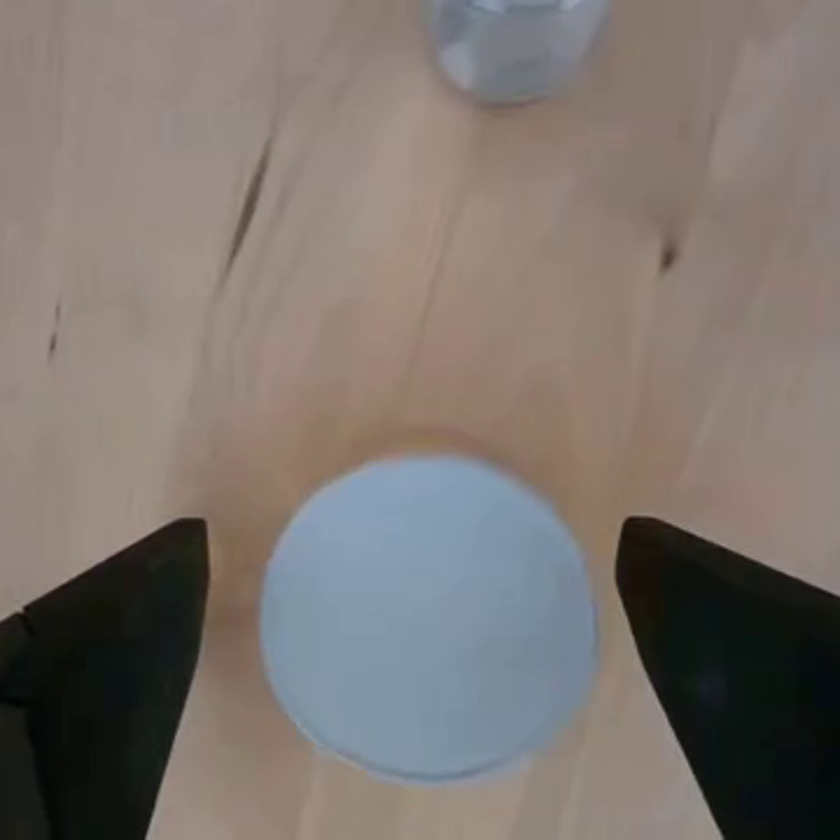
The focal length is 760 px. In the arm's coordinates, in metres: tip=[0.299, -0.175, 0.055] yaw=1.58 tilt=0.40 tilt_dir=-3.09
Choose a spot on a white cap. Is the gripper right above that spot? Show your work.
White cap: pixel (432, 612)
Spot straight below the gripper: (405, 559)
Offset right in the image ≈ 0.003 m
Offset up in the image ≈ -0.005 m
Image right, in the arm's axes = (cos(yaw), sin(yaw)) = (cos(1.58), sin(1.58)) = (-0.009, 1.000)
Image up, in the arm's axes = (-sin(yaw), cos(yaw)) = (-1.000, -0.009)
Move = offset right × image right + offset up × image up = 0.003 × (-0.009, 1.000) + (-0.005) × (-1.000, -0.009) = (0.005, 0.003) m
New position = tip + move = (0.299, -0.175) + (0.005, 0.003) = (0.304, -0.172) m
Distance to move = √(0.005² + 0.003²) = 0.006 m
Lined up (within 0.02 m)? 0.006 < 0.02, so yes
